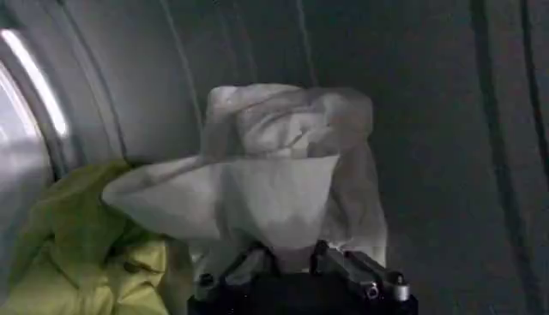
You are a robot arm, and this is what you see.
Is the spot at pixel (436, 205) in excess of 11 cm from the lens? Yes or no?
Yes.

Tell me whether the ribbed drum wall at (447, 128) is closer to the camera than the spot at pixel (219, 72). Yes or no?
Yes.

